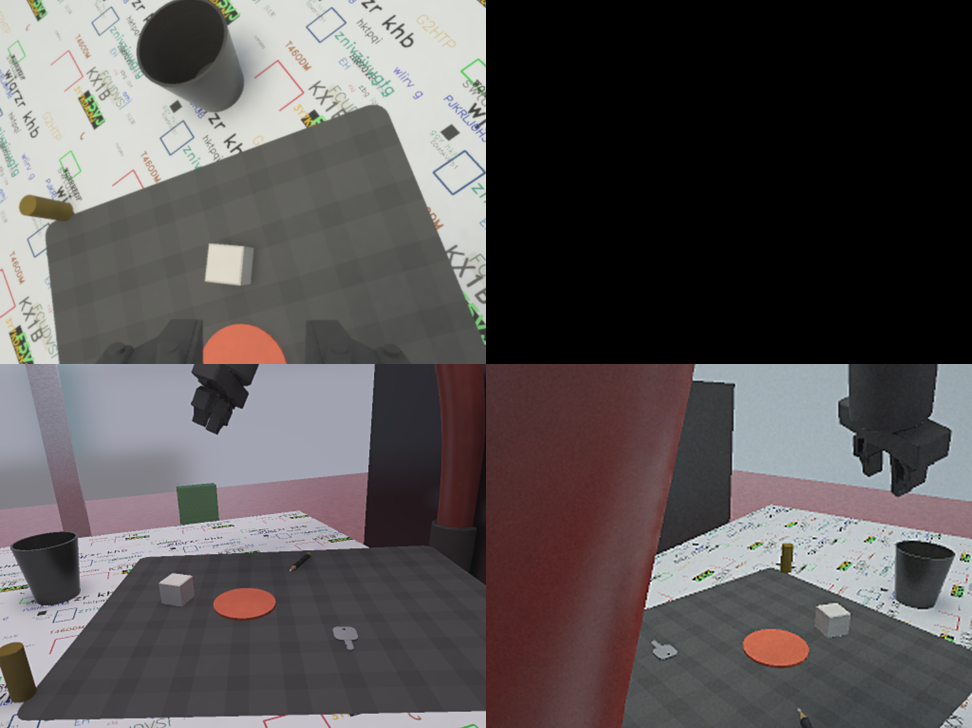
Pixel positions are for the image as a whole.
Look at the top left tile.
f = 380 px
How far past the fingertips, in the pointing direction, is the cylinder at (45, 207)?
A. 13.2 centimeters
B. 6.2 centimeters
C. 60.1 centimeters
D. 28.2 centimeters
D.
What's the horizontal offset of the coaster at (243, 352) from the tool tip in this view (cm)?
Left by 1.1 centimeters.
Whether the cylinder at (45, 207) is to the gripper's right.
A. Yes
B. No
B.
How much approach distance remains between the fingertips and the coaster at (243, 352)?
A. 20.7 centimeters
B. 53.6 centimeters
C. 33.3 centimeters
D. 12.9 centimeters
A.
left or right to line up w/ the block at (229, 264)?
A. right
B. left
B.
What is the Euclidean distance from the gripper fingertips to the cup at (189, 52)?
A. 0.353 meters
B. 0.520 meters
A.
